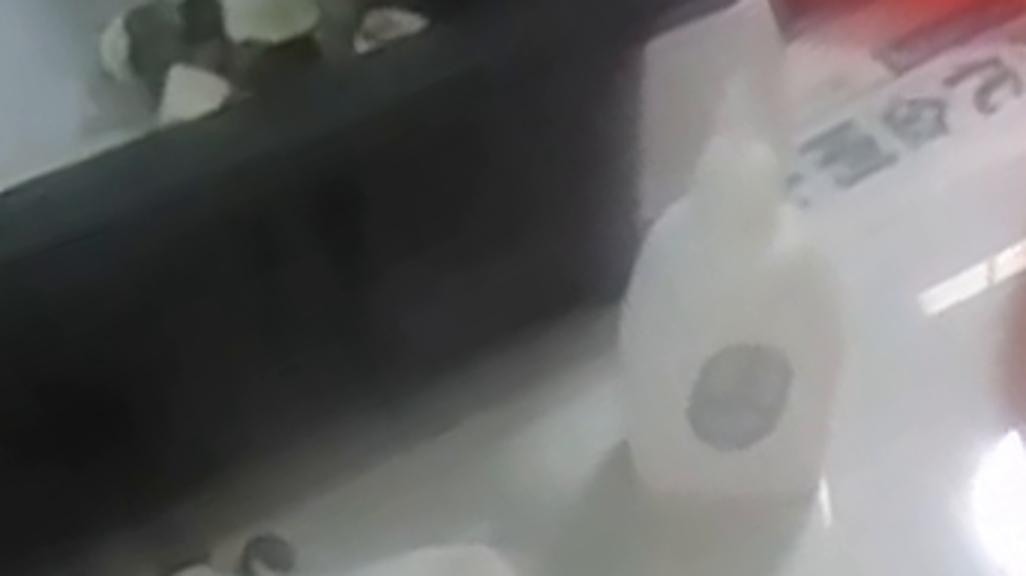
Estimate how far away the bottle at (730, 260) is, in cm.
35.7
